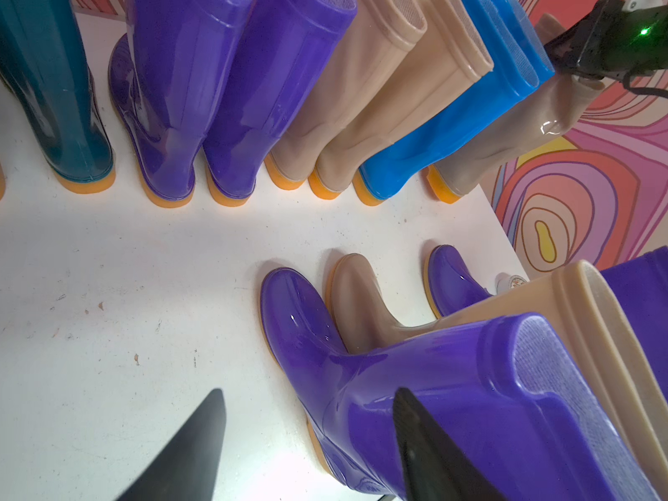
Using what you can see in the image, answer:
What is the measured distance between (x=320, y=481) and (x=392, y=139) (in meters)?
0.39

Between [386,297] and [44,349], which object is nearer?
[44,349]

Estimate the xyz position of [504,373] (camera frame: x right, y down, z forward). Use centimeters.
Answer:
(7.7, 5.3, 13.7)

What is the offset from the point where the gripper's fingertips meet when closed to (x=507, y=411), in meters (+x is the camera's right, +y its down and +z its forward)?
(0.098, 0.030, 0.061)

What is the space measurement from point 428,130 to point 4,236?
19.59 inches

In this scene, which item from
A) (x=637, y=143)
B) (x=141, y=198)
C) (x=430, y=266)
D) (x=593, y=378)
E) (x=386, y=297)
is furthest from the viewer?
(x=637, y=143)

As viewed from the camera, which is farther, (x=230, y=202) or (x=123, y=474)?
(x=230, y=202)

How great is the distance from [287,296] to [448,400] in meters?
0.20

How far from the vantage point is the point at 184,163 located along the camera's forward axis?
27.4cm

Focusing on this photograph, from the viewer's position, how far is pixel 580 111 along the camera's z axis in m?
0.43

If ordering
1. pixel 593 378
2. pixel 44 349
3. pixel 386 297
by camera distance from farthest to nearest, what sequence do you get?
pixel 386 297, pixel 44 349, pixel 593 378

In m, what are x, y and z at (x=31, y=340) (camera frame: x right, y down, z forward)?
(-0.280, 0.077, 0.234)

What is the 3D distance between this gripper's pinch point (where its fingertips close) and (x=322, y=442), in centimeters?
24.9

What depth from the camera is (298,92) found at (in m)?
0.22

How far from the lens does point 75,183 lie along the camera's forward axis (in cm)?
27.5

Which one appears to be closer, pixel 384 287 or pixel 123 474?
pixel 123 474

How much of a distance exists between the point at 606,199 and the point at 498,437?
663 mm

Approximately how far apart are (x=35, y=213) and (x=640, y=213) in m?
0.93

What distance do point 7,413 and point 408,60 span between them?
0.48m

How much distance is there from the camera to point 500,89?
0.32 meters

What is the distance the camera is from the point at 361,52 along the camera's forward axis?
0.831ft

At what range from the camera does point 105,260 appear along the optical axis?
283 mm

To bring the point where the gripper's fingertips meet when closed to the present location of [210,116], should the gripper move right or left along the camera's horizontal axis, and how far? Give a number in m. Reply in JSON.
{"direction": "left", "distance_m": 0.091}

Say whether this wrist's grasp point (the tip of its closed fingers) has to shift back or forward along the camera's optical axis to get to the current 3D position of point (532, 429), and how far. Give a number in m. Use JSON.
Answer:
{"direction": "forward", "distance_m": 0.057}

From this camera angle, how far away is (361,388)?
0.23 m

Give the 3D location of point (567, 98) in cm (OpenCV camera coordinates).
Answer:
(31.9, -19.7, 41.5)

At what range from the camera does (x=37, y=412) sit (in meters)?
0.22
